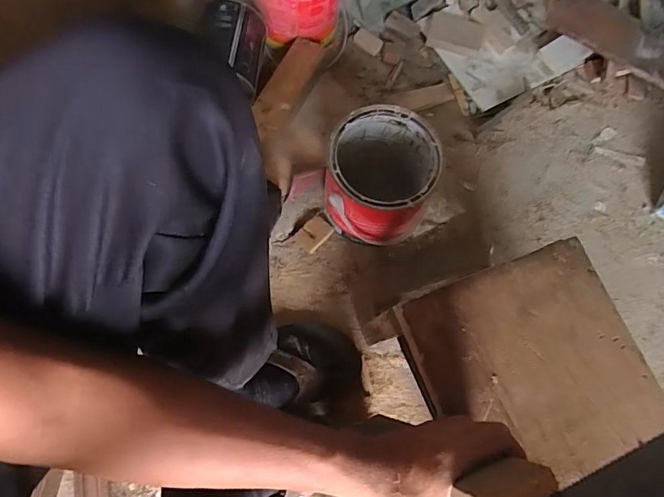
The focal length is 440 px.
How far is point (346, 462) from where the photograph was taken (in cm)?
33.9

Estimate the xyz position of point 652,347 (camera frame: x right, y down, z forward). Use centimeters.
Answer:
(49.9, 15.5, 67.8)

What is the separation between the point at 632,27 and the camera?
2.629ft

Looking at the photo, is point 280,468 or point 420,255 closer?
point 280,468

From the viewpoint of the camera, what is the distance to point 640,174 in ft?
2.487

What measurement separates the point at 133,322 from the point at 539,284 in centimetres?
39.2

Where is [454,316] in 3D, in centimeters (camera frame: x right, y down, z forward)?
(12.5, 7.0, 44.4)

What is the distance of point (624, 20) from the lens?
0.809 m

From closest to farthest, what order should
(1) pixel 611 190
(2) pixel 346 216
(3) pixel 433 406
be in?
(3) pixel 433 406 < (2) pixel 346 216 < (1) pixel 611 190

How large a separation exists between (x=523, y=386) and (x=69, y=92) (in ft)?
1.432

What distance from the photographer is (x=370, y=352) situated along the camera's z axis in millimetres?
648

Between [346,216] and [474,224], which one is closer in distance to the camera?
[346,216]

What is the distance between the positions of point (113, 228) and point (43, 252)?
4.2cm

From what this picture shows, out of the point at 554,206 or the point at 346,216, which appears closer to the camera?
the point at 346,216

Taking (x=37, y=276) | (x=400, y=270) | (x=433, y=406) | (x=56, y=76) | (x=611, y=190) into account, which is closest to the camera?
(x=56, y=76)

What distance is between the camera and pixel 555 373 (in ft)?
1.432

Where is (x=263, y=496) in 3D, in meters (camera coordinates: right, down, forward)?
(-0.083, 0.301, 0.527)

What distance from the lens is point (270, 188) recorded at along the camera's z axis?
67.8cm

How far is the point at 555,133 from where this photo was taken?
76.8cm

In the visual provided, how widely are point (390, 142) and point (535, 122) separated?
11.93 inches

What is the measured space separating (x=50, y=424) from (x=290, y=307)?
42.4 cm

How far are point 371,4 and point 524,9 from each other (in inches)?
11.82

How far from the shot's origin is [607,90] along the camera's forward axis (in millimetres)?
800
